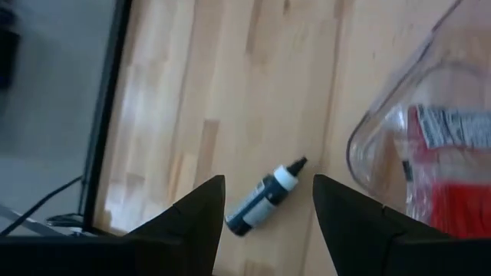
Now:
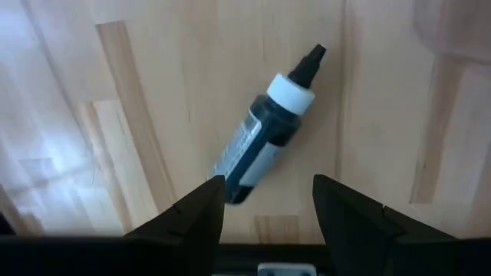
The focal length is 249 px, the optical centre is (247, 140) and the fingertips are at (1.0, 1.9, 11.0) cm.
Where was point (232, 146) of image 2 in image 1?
[247, 196]
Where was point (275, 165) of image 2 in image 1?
[268, 219]
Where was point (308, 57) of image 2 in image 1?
[297, 161]
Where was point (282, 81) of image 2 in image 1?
[282, 169]
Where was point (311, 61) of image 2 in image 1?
[298, 163]
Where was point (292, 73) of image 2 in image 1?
[288, 166]
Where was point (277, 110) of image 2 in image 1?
[276, 183]
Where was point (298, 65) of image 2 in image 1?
[292, 163]
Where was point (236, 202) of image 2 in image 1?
[238, 233]
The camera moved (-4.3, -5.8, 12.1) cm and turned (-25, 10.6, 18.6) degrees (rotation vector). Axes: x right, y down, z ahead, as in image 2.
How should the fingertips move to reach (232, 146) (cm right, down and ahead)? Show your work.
In image 1: (247, 196)
Lens distortion: small
With the camera's turn undone = (247, 196) rotated by (25, -10.6, -18.6) degrees = (201, 92)
Disparity in y = 92 − 146 = -54 px
Pixels from centre = 92 − 140 = -48 px
Depth = (focal length × move down − pixels from centre × move ahead) / disparity = (249 × (-5.8) − (-48) × 12.1) / (-54) = (-1444.2 − (-580.8)) / (-54) = -863.4 / (-54) = 16.0 cm
Right of the camera = (x − centre x) × depth / focal length = (232 − 247) × 16.0 / 249 = -1.0 cm
Down from the camera = (y − centre y) × depth / focal length = (146 − 140) × 16.0 / 249 = 0.4 cm
From the fingertips = (right, down, depth) − fingertips = (-1.0, 0.4, 16.0) − (1.0, 1.9, 11.0) = (-2.0, -1.5, 5.0) cm
Between the fingers? no
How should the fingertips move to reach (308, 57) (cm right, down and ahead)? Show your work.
In image 1: (297, 161)
Lens distortion: small
With the camera's turn undone = (297, 161) rotated by (25, -10.6, -18.6) degrees = (238, 40)
Disparity in x = 238 − 308 = -70 px
Pixels from centre = 238 − 247 = -9 px
Depth = (focal length × move right − pixels from centre × move ahead) / disparity = (249 × (-4.3) − (-9) × 12.1) / (-70) = (-1070.7 − (-108.9)) / (-70) = -961.8 / (-70) = 13.7 cm
Right of the camera = (x − centre x) × depth / focal length = (308 − 247) × 13.7 / 249 = 3.4 cm
Down from the camera = (y − centre y) × depth / focal length = (57 − 140) × 13.7 / 249 = -4.6 cm
From the fingertips = (right, down, depth) − fingertips = (3.4, -4.6, 13.7) − (1.0, 1.9, 11.0) = (2.4, -6.5, 2.7) cm
Between the fingers? no
